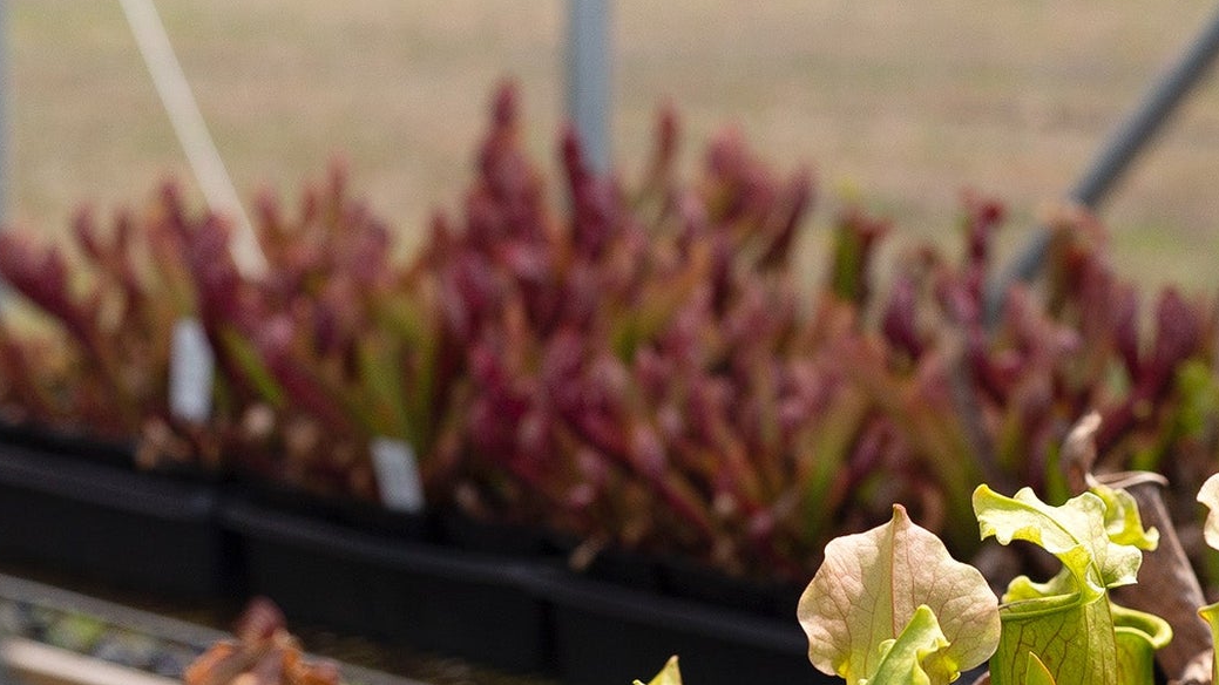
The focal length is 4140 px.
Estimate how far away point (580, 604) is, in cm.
326.0
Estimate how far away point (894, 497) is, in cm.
322.7
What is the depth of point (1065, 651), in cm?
211.8
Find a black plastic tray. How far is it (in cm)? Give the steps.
Position in the image: (394, 587)
Edge pixels: (234, 538), (544, 635)
Span in pixels = sqrt((544 - 234)^2 + (635 - 538)^2) = 325 px
Physical span ≈ 27.0 cm
Depth = focal length * physical span / span in pixels = 4140 * 27.0 / 325 = 343.9 cm
